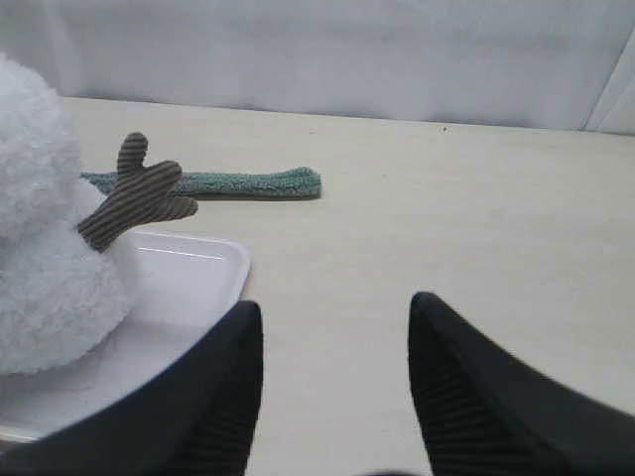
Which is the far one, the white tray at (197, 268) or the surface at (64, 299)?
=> The white tray at (197, 268).
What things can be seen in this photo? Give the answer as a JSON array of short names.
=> ["white fluffy plush toy", "brown twig-shaped plush arm", "tray", "green fabric strip", "table", "black gripper fingers"]
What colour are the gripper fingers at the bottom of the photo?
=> The gripper fingers are black.
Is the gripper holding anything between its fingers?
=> No, there is nothing held between the gripper's fingers.
